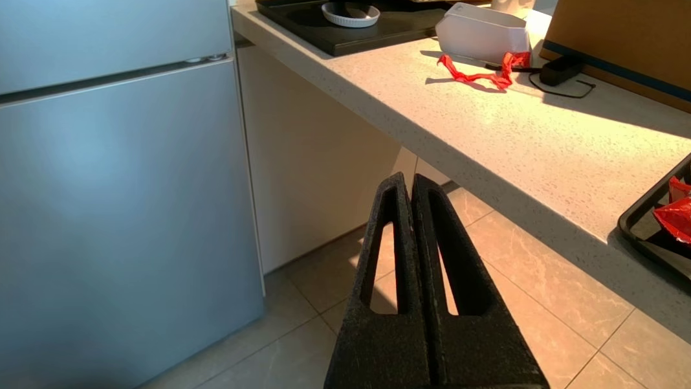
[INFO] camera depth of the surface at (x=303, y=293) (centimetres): 127
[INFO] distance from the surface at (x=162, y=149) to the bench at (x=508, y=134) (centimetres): 57
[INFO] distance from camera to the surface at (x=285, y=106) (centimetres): 94
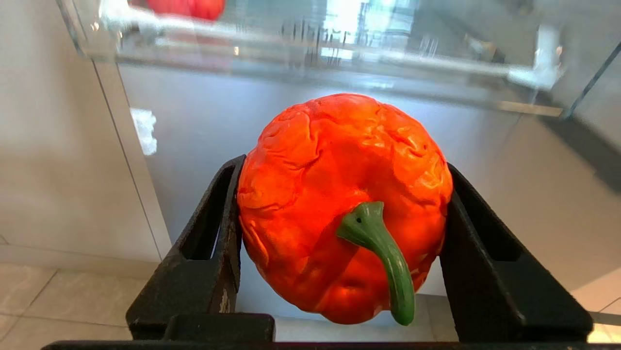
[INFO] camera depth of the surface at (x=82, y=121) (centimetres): 61
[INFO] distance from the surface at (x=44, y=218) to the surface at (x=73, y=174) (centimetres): 22
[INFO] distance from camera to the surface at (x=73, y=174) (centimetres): 70
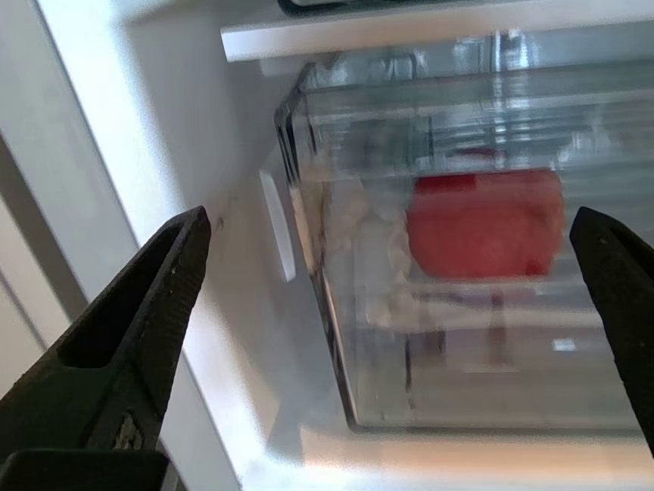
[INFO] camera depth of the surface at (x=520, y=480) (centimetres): 20
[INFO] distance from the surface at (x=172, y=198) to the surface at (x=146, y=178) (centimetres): 1
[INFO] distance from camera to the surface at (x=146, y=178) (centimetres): 15
